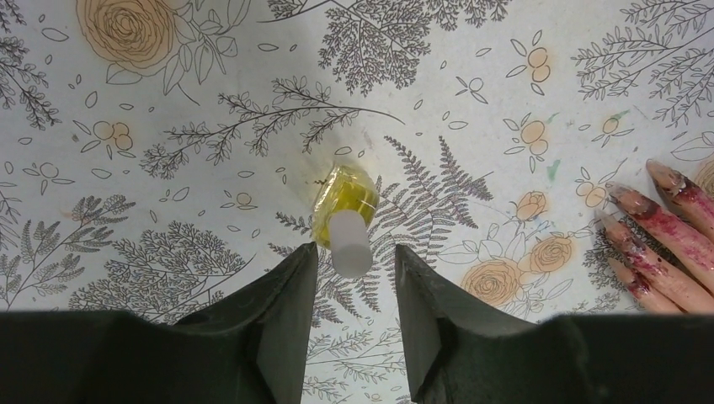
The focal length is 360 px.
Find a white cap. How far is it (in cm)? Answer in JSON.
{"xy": [350, 250], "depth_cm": 13.3}
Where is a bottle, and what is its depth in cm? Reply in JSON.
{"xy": [348, 197], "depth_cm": 16.3}
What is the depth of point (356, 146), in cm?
18.5
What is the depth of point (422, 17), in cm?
16.2
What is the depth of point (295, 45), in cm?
16.3
